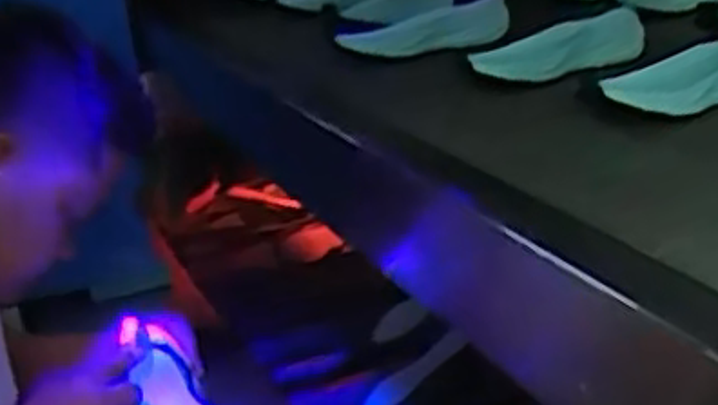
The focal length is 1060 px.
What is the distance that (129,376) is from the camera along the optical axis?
3.302ft

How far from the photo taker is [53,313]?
1.542 metres

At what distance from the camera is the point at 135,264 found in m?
1.546

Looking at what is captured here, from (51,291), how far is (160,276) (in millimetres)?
153

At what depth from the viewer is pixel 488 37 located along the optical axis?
3.643ft

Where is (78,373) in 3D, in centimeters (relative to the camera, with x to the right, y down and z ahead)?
(-25.3, 15.5, 97.8)

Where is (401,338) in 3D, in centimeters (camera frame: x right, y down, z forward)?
(5.8, 18.3, 142.5)

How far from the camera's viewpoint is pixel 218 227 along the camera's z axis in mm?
1928

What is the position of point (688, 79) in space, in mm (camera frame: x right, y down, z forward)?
(240, -90, 766)

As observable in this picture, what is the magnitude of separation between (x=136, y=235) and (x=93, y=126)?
2.071 ft

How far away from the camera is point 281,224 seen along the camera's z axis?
188.4 cm

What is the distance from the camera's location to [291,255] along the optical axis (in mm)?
1750

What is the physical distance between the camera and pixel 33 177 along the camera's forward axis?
931mm

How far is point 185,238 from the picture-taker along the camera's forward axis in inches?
75.19

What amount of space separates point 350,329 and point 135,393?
0.555m

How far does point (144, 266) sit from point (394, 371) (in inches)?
17.59
